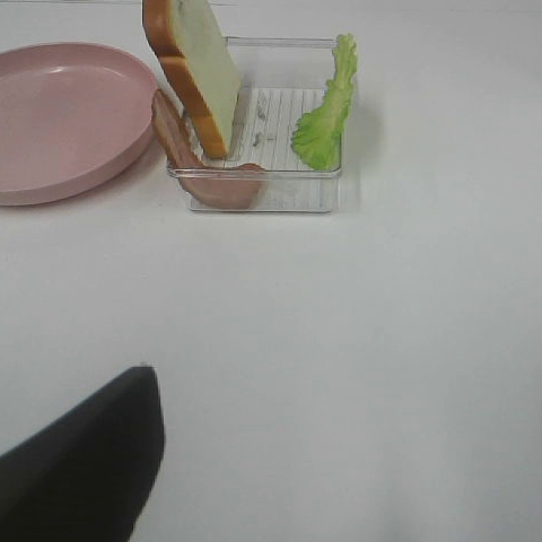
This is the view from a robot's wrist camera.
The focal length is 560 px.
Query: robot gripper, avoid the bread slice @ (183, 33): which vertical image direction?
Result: Down
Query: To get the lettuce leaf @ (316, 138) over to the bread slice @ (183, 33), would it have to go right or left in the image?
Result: Left
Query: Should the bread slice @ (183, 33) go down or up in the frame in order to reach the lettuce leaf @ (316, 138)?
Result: Down
